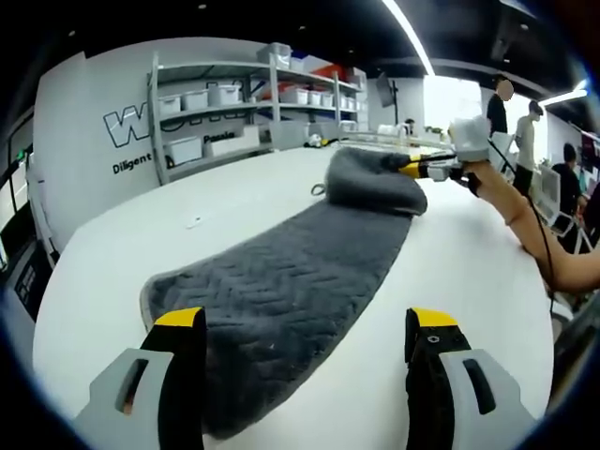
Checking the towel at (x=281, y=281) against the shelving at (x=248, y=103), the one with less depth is the towel.
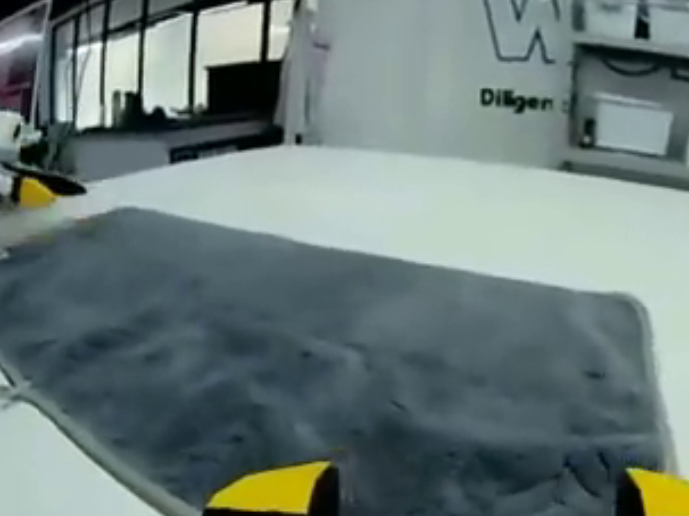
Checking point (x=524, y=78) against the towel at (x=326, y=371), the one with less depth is the towel at (x=326, y=371).
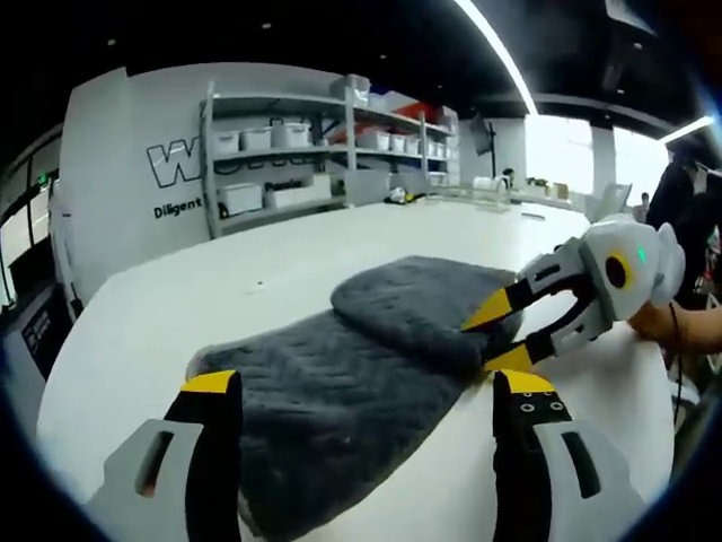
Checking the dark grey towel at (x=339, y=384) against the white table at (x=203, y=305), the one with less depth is the dark grey towel.
